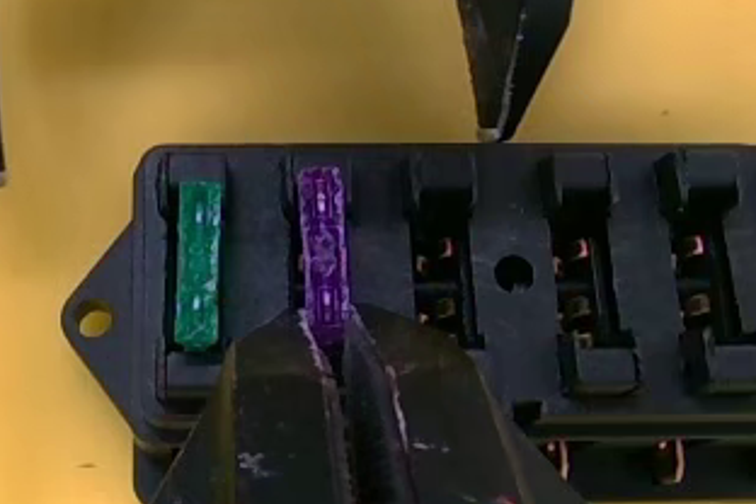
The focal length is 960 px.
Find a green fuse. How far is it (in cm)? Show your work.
Position in the image: (199, 253)
Opposite edges: (195, 350), (199, 183)
Size in the image = √((199 − 195)² + (350 − 183)²) = 167 px
Actual size ≈ 2.2 cm
Depth = focal length × actual size / size in the image = 960 × 2.2 / 167 = 12.6 cm
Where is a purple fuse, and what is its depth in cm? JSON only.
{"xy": [323, 197], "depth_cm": 11.6}
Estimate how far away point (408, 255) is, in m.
0.12
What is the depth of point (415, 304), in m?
0.12
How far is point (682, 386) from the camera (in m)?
0.12
